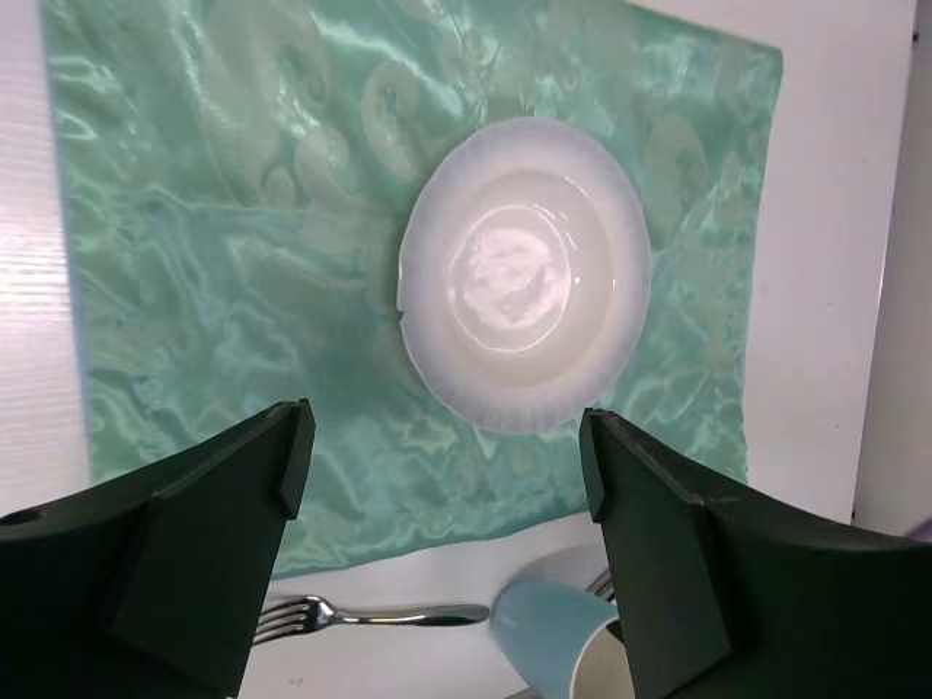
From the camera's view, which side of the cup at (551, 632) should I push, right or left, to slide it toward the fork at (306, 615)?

right

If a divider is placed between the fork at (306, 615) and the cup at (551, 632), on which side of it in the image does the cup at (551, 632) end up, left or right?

right

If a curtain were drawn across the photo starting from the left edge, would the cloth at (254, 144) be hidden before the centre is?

yes

